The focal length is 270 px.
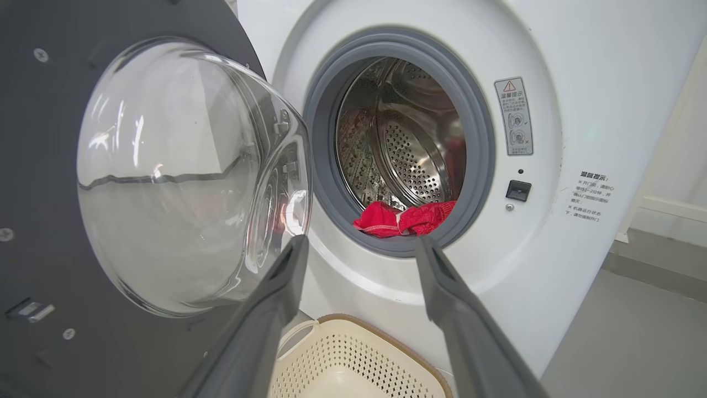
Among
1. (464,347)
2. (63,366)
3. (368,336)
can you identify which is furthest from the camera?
(368,336)

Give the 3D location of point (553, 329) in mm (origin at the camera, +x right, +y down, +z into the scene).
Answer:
(243, 131, 317)

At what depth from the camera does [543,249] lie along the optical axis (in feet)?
0.964

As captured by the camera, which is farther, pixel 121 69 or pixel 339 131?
pixel 339 131

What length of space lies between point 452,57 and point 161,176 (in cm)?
31.3

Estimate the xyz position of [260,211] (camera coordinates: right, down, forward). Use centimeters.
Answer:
(-10.4, -0.9, 30.6)

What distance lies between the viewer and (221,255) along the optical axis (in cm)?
26.4

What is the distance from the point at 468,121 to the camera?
310mm

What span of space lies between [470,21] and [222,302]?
1.285ft

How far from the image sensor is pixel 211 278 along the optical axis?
263mm

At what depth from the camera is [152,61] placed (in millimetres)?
207

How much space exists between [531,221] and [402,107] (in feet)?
1.768

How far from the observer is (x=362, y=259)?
51.8 cm

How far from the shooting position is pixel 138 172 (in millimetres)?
193

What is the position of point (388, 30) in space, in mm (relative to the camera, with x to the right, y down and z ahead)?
(44, -237, 332)

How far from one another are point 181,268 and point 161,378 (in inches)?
4.49

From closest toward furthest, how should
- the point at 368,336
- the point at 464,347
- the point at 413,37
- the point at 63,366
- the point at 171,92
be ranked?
the point at 464,347 → the point at 63,366 → the point at 171,92 → the point at 413,37 → the point at 368,336

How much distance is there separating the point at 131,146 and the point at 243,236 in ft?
0.416

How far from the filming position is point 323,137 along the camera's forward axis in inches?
20.18

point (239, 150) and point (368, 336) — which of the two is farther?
point (368, 336)

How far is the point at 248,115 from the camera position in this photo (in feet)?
0.936

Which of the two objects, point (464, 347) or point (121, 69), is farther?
point (121, 69)

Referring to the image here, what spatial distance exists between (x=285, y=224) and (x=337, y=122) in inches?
10.82
